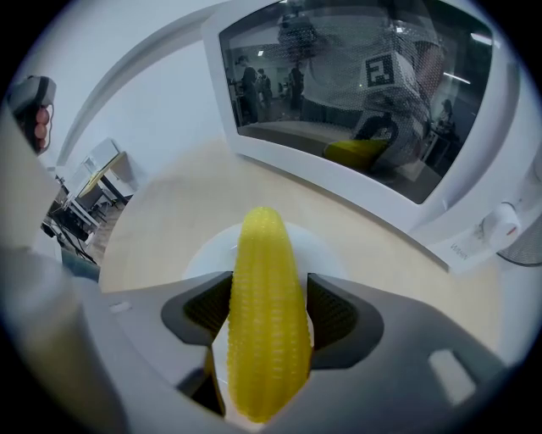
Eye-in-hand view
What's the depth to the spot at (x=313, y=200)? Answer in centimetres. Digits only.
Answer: 16.6
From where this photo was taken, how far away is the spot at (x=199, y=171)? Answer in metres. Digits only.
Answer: 0.240
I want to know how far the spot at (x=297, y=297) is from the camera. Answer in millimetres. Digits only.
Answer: 88
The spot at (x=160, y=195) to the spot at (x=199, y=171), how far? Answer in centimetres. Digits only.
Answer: 9.4
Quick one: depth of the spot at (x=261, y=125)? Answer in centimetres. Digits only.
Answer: 16.3
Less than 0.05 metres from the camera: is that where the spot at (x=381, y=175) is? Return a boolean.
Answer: false
